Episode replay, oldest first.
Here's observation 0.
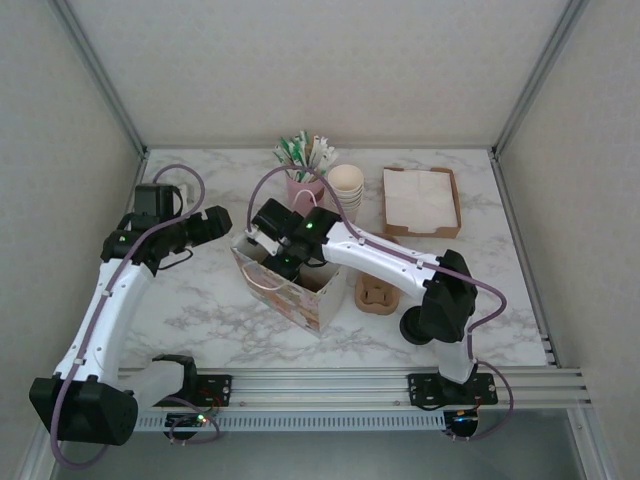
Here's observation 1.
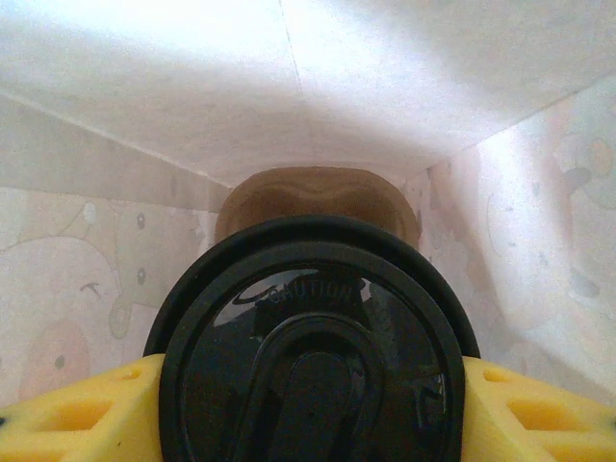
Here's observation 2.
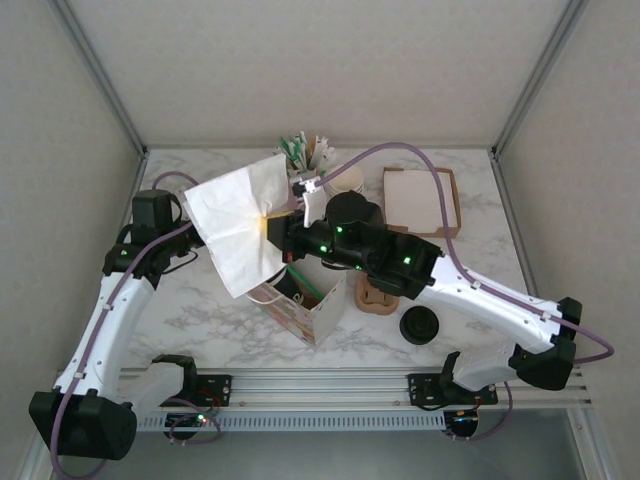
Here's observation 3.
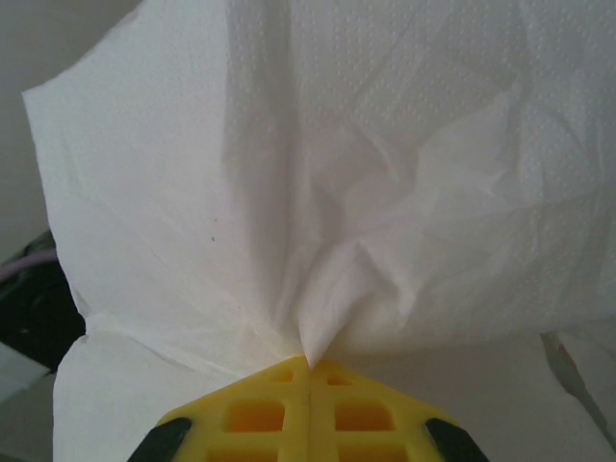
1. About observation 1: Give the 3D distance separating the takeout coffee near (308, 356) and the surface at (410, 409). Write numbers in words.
one inch
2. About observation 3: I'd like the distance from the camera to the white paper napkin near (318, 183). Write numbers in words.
four inches
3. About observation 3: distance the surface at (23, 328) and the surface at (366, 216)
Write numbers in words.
eight inches
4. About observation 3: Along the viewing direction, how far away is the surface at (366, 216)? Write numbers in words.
four inches
